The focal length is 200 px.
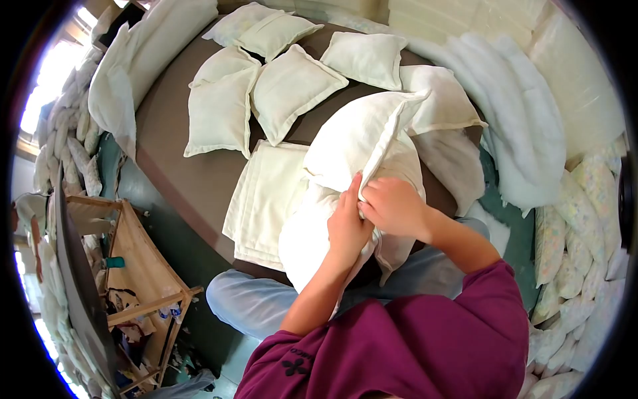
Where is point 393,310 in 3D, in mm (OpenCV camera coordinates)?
(154, 233, 382)

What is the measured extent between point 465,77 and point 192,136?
3.726 feet

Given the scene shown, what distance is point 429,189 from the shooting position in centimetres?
62.1

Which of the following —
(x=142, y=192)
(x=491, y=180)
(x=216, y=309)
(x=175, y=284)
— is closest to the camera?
(x=216, y=309)

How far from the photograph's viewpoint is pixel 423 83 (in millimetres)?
512

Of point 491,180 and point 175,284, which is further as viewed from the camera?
point 491,180

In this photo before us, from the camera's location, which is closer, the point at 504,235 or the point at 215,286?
the point at 215,286

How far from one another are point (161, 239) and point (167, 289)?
42.6 cm

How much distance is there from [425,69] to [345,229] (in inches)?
24.37

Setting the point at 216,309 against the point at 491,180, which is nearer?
the point at 216,309

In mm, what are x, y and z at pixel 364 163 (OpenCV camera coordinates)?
(77, -75, 373)

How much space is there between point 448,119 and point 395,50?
337 millimetres

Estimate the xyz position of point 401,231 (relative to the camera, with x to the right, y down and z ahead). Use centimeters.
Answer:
(11.9, 4.3, 29.2)

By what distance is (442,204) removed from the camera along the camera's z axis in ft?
2.057

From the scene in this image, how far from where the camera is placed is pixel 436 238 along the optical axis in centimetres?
27.7

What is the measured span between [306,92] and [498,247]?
1274mm

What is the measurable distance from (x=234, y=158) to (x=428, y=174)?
68.3 cm

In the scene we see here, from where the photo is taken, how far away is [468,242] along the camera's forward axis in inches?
10.52

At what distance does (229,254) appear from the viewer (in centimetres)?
65.8

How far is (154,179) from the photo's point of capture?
2.398 ft

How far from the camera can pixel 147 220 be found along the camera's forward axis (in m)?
1.064

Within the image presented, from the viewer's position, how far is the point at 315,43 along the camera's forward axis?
0.738m

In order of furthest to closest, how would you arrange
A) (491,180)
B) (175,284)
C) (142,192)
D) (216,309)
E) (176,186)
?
1. (142,192)
2. (491,180)
3. (175,284)
4. (176,186)
5. (216,309)
